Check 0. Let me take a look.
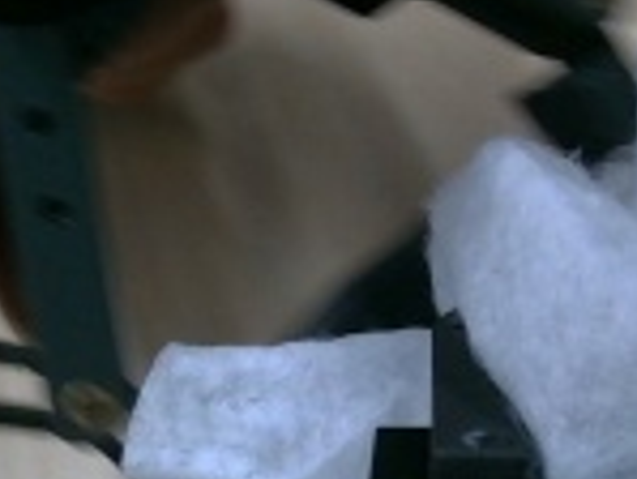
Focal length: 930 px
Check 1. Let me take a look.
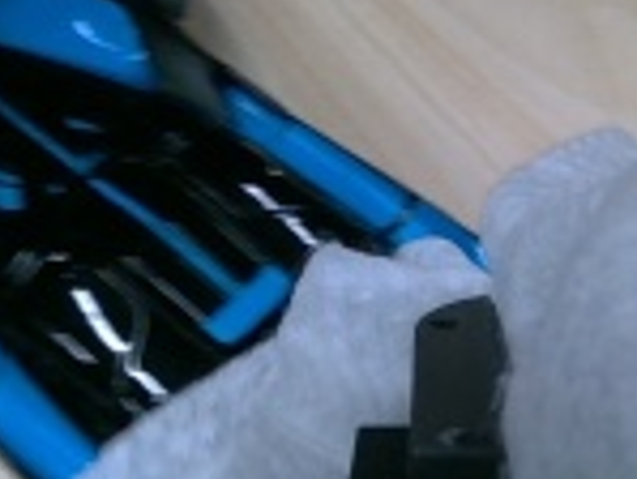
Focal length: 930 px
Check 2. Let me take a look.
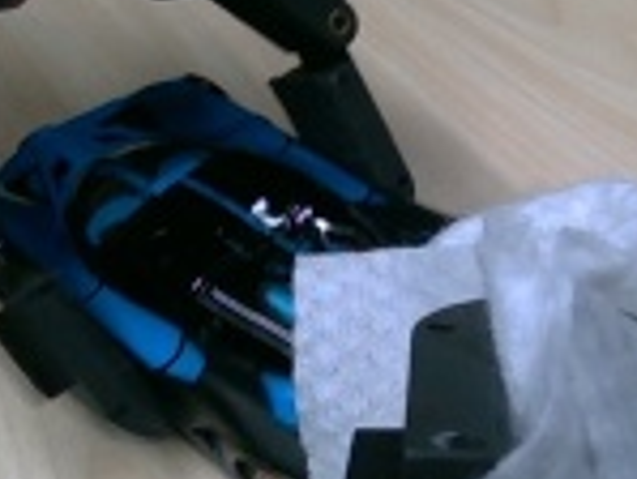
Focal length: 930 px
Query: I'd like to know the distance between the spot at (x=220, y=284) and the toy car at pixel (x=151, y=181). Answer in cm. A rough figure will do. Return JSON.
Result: {"result_cm": 3}
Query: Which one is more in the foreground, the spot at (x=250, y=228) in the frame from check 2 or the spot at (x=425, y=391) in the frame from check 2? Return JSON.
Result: {"result": "spot at (x=425, y=391) in the frame from check 2"}
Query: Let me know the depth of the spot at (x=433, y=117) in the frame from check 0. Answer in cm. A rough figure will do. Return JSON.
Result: {"result_cm": 20}
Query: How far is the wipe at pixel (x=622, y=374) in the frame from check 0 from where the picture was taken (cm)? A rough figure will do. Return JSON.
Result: {"result_cm": 7}
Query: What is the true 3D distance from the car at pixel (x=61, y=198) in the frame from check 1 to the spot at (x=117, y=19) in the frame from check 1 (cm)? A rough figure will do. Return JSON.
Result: {"result_cm": 3}
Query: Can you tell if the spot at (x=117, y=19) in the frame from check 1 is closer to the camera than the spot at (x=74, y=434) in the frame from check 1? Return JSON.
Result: {"result": false}
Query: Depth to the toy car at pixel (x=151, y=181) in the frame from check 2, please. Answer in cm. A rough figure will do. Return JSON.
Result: {"result_cm": 20}
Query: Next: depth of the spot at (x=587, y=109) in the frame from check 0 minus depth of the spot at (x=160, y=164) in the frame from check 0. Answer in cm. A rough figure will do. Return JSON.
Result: {"result_cm": -7}
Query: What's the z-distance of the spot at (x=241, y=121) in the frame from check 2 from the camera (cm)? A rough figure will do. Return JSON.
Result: {"result_cm": 22}
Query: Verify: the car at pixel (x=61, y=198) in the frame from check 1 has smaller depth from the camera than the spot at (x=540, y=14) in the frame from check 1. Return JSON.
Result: {"result": true}
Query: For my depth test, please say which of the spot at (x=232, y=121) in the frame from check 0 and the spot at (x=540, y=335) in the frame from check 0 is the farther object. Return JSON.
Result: {"result": "spot at (x=232, y=121) in the frame from check 0"}
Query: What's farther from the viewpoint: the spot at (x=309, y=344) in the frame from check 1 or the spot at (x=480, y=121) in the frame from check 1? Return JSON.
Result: {"result": "spot at (x=480, y=121) in the frame from check 1"}
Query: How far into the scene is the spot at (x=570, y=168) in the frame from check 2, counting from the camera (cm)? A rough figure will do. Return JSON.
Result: {"result_cm": 23}
